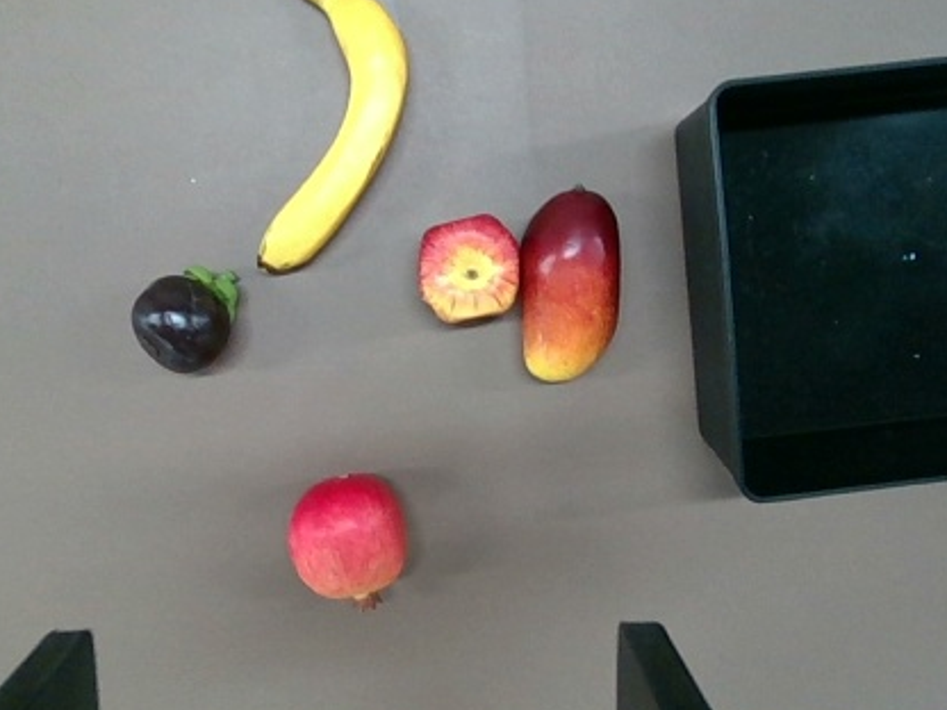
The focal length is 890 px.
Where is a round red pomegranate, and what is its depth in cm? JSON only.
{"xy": [349, 524], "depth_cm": 55.1}
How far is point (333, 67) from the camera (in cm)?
57.7
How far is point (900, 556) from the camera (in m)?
0.61
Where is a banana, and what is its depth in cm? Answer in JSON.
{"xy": [369, 39], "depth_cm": 54.3}
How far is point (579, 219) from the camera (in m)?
0.54
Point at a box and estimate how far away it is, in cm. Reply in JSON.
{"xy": [916, 233], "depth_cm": 58.9}
